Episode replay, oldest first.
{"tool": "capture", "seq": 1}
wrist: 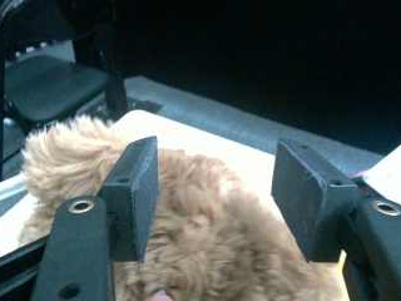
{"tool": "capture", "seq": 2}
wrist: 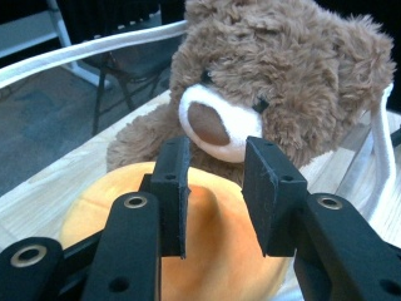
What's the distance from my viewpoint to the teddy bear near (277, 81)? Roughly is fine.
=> 6 inches.
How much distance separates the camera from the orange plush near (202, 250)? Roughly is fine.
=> 4 inches.
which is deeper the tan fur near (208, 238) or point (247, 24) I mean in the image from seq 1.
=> Point (247, 24).
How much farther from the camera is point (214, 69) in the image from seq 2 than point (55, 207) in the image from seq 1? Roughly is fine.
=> 3 inches.
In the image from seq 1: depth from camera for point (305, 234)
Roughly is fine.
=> 3 inches.
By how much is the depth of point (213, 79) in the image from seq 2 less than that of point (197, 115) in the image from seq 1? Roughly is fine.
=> 54 inches.
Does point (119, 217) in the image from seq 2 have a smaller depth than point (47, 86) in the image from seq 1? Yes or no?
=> Yes.
